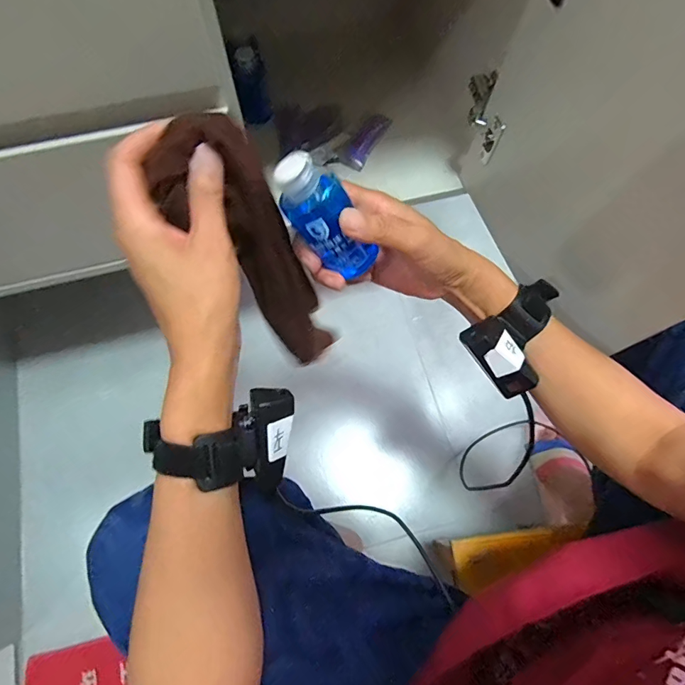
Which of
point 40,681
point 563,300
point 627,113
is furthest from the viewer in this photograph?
point 40,681

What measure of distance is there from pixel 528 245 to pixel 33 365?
0.874 m

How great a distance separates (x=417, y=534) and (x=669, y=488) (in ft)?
1.648

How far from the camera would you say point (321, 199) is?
0.296m

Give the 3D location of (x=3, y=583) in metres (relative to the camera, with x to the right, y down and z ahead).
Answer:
(-0.595, 0.423, 0.757)

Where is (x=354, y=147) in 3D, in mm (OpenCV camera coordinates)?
(17, -278, 615)

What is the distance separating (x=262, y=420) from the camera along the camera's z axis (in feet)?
1.001

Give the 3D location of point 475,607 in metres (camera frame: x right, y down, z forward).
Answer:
(0.124, 0.246, 0.404)

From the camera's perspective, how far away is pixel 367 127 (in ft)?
2.012

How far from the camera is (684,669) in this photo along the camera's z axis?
0.761 ft

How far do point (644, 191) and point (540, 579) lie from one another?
1.121 feet

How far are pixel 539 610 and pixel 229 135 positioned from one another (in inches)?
17.00

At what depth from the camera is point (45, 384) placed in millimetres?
811

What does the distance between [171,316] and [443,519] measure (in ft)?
2.230

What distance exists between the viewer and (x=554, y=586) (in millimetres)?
371

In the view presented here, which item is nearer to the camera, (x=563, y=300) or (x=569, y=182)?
(x=569, y=182)

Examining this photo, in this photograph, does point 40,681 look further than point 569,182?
Yes

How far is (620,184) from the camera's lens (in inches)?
14.75

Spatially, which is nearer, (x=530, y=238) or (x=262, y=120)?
(x=530, y=238)

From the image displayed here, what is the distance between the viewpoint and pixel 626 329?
1.318 feet

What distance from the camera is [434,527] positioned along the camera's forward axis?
77.4 centimetres

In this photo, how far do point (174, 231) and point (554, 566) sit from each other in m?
0.416

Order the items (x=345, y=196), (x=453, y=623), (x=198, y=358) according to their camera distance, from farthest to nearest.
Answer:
1. (x=453, y=623)
2. (x=345, y=196)
3. (x=198, y=358)
